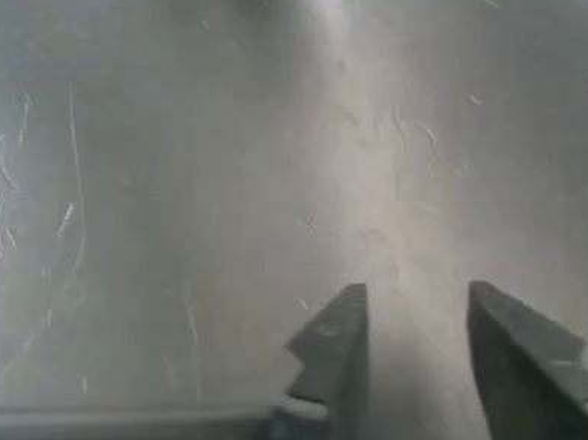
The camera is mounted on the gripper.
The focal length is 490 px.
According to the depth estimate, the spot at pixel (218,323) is 16.6 cm from the camera.
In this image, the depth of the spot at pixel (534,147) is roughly 17.3 cm.
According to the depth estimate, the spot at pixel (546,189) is 16.7 cm from the camera.
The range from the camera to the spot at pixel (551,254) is 16.0 cm.
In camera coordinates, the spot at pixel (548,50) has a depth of 18.6 cm.
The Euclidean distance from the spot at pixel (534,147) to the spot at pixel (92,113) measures 16.8 cm.
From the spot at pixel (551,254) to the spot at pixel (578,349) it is 10.2 cm.
